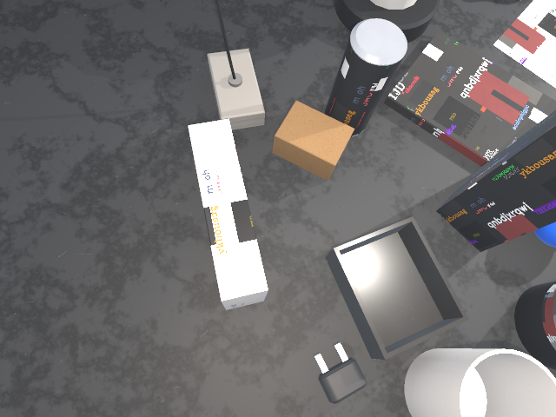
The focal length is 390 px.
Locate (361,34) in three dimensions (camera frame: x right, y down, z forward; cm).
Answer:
(7.5, -15.7, 34.7)

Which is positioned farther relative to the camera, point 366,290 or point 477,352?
point 366,290

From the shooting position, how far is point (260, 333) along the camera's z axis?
0.38m

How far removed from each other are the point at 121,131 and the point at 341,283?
0.984 feet

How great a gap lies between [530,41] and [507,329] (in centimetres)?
40.1

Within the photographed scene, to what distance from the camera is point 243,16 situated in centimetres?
51.5

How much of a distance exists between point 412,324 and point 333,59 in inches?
13.27

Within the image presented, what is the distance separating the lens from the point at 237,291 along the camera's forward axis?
1.027ft

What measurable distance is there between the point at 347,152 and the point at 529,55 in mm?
309

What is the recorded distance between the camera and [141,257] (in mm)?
398

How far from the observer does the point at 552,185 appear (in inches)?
11.95

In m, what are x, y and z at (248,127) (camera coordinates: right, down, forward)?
(-0.034, -0.096, 0.457)

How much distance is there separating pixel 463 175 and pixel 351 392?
28.0 centimetres

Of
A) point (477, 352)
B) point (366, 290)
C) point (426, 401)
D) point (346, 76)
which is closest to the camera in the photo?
point (477, 352)

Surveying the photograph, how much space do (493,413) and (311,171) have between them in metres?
0.30

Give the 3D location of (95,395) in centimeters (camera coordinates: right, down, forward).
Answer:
(-16.6, 17.1, 35.3)

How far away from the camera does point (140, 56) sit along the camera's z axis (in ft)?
1.58

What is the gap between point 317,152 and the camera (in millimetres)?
409

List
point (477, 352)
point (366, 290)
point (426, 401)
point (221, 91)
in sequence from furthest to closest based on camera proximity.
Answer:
point (221, 91) > point (366, 290) > point (426, 401) > point (477, 352)

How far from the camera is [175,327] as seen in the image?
37.8cm

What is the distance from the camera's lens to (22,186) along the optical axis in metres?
0.41

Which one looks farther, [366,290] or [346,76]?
[366,290]

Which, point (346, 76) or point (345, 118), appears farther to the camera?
point (345, 118)
